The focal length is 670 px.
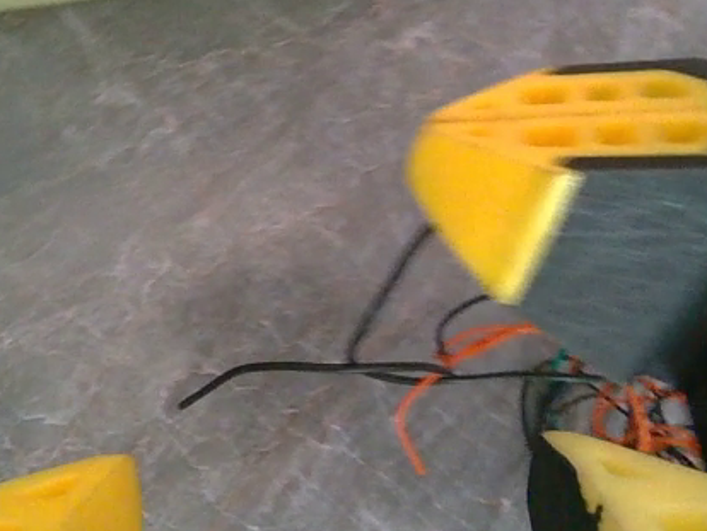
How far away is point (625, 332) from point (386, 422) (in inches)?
5.01

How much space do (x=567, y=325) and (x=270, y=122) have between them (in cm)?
15.2

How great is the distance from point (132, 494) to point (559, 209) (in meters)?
0.087

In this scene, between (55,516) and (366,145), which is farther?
(366,145)

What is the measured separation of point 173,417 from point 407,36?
0.629 ft

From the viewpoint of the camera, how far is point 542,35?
345 millimetres

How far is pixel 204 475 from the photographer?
0.217 m

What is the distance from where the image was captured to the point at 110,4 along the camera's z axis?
0.764 feet

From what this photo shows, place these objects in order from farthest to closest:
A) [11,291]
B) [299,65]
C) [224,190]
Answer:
[299,65]
[224,190]
[11,291]

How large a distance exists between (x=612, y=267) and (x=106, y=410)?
0.502 feet

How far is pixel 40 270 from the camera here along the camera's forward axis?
0.205 metres

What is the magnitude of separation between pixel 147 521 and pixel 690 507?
17.5cm

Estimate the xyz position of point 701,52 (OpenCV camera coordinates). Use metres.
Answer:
(0.215, -0.132, 0.414)

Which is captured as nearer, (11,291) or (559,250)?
(559,250)

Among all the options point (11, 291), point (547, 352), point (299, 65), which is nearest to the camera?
point (11, 291)

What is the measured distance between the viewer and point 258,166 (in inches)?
9.81

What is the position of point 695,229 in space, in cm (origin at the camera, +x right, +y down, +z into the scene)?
(6.3, -0.7, 12.5)

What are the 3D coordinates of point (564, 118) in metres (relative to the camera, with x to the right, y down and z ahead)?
(0.044, -0.031, 0.140)

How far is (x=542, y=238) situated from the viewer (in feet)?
0.430

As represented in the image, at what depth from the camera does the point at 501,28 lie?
1.084 ft

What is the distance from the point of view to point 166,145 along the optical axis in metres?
0.233

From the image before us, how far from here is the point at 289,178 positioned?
254 mm

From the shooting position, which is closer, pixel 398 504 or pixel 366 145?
pixel 398 504
